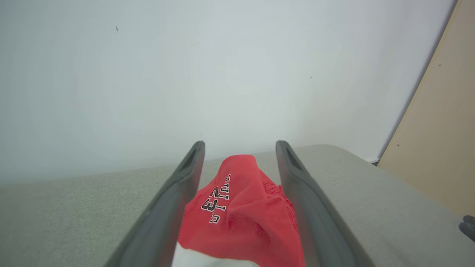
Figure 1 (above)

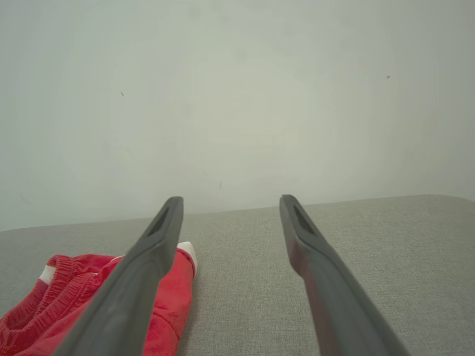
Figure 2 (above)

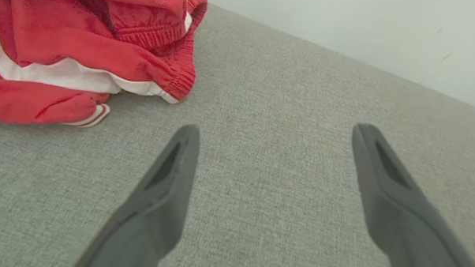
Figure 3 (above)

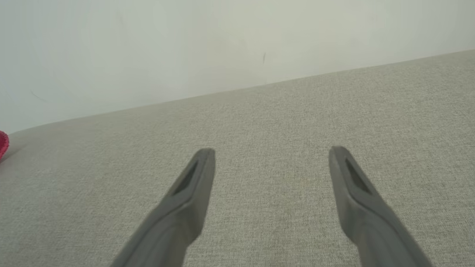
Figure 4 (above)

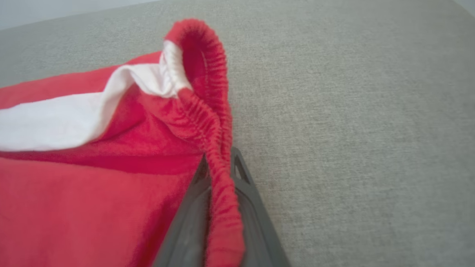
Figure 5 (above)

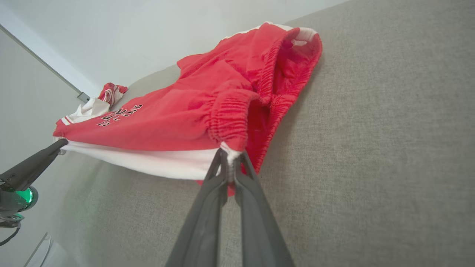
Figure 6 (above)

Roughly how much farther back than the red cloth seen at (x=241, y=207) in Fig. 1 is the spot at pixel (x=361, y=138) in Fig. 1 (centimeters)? Roughly 79.6 centimetres farther from the camera.
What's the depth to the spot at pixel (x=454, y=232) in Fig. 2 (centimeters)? Approximately 32.0 centimetres.
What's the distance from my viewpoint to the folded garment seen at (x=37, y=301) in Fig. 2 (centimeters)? It's about 22.2 centimetres away.
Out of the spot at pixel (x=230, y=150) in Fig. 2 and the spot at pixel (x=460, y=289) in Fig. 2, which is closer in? It looks like the spot at pixel (x=460, y=289) in Fig. 2 is nearer.
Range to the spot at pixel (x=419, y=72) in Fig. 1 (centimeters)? 100.0 centimetres or so.
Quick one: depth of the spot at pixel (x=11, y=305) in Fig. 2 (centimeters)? It's about 28.8 centimetres away.
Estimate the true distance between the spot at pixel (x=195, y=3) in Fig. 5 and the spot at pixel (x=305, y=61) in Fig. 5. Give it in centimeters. Roughly 16.3 centimetres in a straight line.
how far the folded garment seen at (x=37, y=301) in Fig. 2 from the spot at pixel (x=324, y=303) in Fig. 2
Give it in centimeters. roughly 27.5 centimetres
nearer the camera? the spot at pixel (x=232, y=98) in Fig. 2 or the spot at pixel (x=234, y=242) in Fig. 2 It looks like the spot at pixel (x=234, y=242) in Fig. 2 is nearer.
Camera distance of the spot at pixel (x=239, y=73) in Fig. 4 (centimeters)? I'd estimate 61.3 centimetres.
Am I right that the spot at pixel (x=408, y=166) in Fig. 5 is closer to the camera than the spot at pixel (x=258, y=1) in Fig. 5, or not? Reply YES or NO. YES.
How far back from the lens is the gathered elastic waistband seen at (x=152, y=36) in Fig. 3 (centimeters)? Estimated at 24.9 centimetres.
